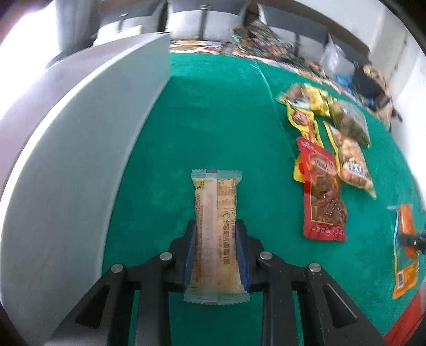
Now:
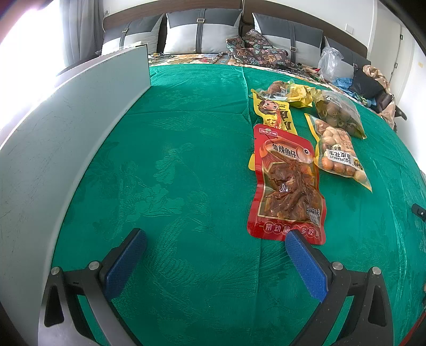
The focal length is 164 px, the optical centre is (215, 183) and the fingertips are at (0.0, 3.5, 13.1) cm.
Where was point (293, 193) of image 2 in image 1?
[331, 202]
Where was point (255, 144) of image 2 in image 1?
[299, 156]
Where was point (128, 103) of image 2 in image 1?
[153, 96]
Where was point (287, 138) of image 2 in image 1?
[319, 151]
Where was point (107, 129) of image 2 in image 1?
[138, 125]
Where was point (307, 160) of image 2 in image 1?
[332, 172]
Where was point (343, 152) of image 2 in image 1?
[358, 165]
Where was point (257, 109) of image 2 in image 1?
[290, 119]
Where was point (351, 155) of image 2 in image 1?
[363, 168]
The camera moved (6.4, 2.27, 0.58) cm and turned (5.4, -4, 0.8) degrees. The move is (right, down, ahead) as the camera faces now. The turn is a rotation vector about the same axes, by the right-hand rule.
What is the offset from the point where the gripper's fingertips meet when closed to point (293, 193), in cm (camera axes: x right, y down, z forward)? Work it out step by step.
Same point in image 1: (331, 202)
Lens distortion: too large to triangulate
Depth ≈ 12.1 cm
Right of the camera ≈ 6.3 cm
Down from the camera ≈ 0.8 cm
From the fingertips = (right, down, depth) − fingertips = (6.3, 0.8, 12.1) − (0.0, 3.5, 13.1) = (6.3, -2.7, -1.0) cm
Between the fingers? no
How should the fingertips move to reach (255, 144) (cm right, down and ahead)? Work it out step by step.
Same point in image 1: (299, 156)
Lens distortion: too large to triangulate
Depth ≈ 14.1 cm
Right of the camera ≈ 3.6 cm
Down from the camera ≈ -3.4 cm
From the fingertips = (right, down, depth) − fingertips = (3.6, -3.4, 14.1) − (0.0, 3.5, 13.1) = (3.6, -6.9, 1.0) cm
Between the fingers? no
